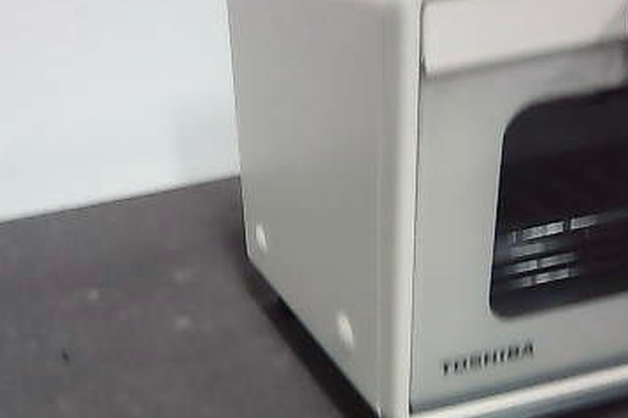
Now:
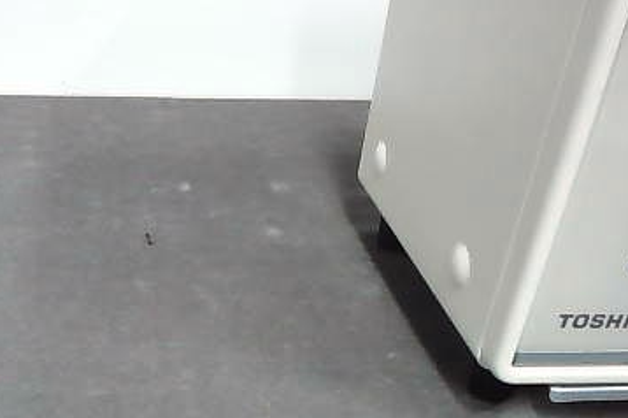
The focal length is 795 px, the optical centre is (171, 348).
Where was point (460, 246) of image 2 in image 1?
[341, 315]
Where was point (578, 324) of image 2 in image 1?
[458, 367]
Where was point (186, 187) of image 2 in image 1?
[94, 294]
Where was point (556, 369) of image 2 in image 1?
[451, 411]
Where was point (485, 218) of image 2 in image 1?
[353, 287]
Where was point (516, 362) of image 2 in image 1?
[412, 414]
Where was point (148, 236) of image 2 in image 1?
[64, 353]
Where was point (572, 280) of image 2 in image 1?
[440, 329]
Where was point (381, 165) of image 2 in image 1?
[263, 247]
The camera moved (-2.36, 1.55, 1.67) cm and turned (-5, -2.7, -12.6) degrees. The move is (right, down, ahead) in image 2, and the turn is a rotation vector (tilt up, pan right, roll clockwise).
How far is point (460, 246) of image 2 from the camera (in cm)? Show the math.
Match in image 1: (341, 315)
Lens distortion: small
Without the rotation = (341, 315) rotated by (5, 2.7, 12.6) degrees = (392, 288)
Disparity in x = 392 − 460 = -68 px
Pixels from centre = 392 − 171 = 221 px
Depth = (focal length × move right − pixels from centre × move ahead) ÷ disparity = (795 × (-2.36) − 221 × 1.67) ÷ (-68) = (-1876.2 − 369.07) ÷ (-68) = -2245.27 ÷ (-68) = 33.0 cm
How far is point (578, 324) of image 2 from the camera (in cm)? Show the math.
Match in image 1: (458, 367)
Lens distortion: small
Without the rotation = (458, 367) rotated by (5, 2.7, 12.6) degrees = (497, 365)
Disparity in x = 497 − 578 = -81 px
Pixels from centre = 497 − 171 = 326 px
Depth = (focal length × move right − pixels from centre × move ahead) ÷ disparity = (795 × (-2.36) − 326 × 1.67) ÷ (-81) = (-1876.2 − 544.42) ÷ (-81) = -2420.62 ÷ (-81) = 29.9 cm
